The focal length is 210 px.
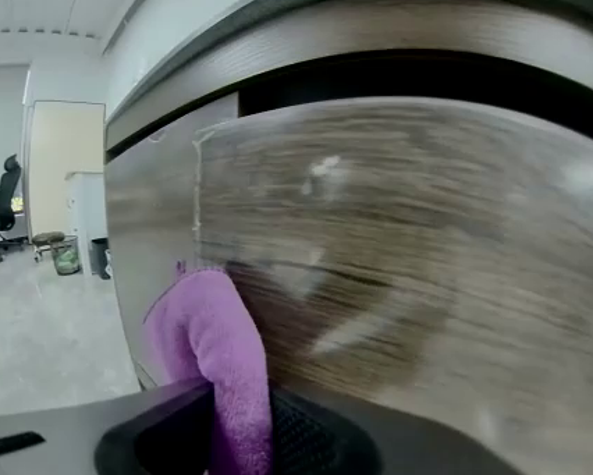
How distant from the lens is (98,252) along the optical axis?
106.4cm

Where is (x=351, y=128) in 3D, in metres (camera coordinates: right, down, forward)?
(0.021, -0.040, 0.078)

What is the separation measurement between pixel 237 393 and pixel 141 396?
0.135 ft

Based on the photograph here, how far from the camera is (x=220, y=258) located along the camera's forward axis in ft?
0.362

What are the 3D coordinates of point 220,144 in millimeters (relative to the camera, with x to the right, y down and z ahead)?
(-37, -50, 104)

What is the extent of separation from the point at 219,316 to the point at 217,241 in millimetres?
41

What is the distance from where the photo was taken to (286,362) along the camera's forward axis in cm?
9.8

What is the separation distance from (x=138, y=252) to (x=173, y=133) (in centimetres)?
18.5

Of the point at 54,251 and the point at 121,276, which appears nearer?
the point at 121,276

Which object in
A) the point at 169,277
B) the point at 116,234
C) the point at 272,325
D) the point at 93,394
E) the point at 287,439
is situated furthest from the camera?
the point at 93,394

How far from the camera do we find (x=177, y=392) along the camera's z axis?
0.198 feet

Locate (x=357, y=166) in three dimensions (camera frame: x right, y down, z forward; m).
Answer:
(0.022, -0.026, 0.079)

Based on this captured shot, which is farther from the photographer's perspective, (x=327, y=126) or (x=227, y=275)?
(x=227, y=275)

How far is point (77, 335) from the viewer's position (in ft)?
1.861

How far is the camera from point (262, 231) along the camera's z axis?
98 mm

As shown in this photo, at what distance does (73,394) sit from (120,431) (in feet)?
2.923

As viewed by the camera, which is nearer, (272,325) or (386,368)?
(386,368)

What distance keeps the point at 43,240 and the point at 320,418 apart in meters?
2.590

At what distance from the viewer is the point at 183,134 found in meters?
0.183

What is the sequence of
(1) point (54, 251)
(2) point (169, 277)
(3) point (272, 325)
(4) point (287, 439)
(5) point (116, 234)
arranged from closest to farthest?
(4) point (287, 439), (3) point (272, 325), (2) point (169, 277), (5) point (116, 234), (1) point (54, 251)

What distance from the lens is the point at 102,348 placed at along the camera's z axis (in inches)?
21.77

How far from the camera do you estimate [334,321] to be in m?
0.086
